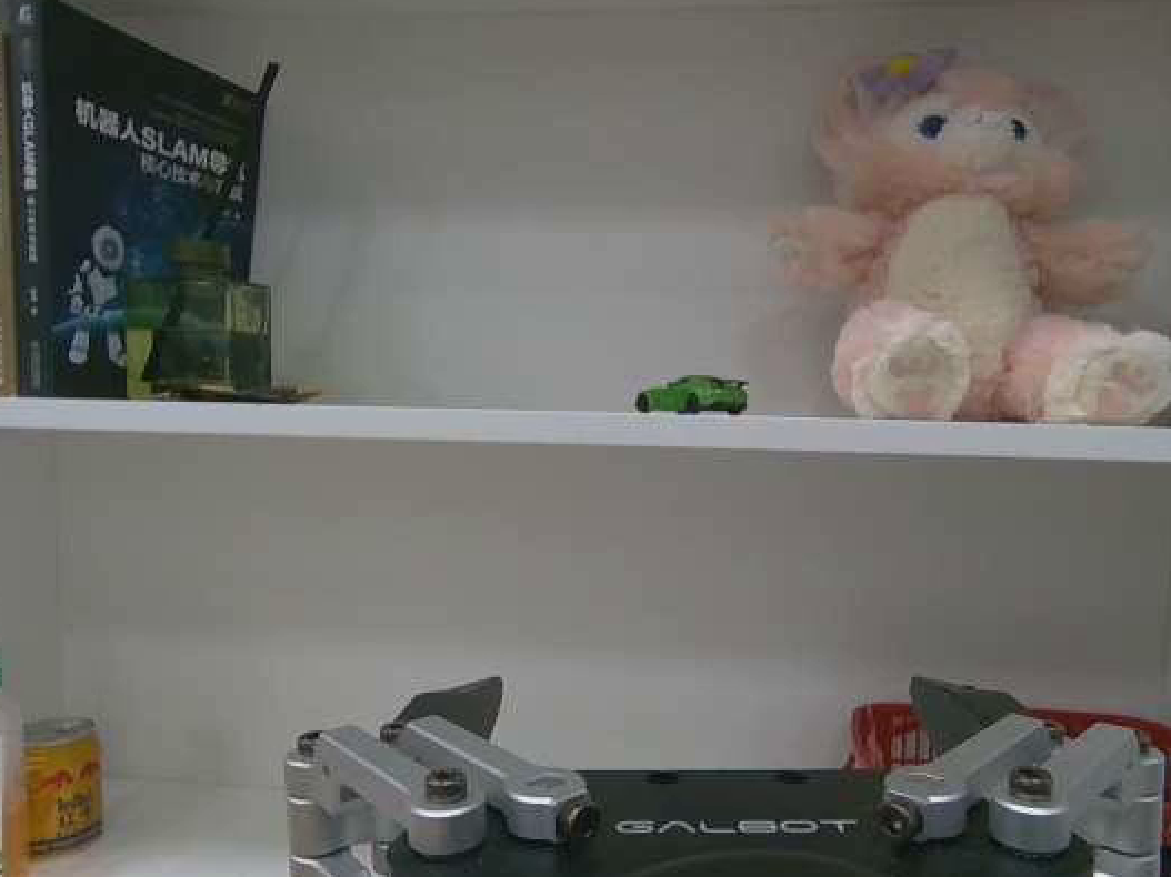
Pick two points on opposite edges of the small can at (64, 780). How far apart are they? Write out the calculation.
True size ≈ 9.6 cm
Edges: (61, 718), (68, 846)
Size in pixels = √((68 − 61)² + (846 − 718)²) = 128 px
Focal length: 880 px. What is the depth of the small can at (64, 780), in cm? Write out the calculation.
Distance from the camera = focal length × true size / size in pixels = 880 × 9.6 / 128 = 66.0 cm
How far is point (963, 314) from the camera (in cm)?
56.0
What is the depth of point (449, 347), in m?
0.735
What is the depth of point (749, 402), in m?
0.713
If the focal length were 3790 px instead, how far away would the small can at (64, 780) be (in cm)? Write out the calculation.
Distance from the camera = focal length × true size / size in pixels = 3790 × 9.6 / 128 = 284.2 cm
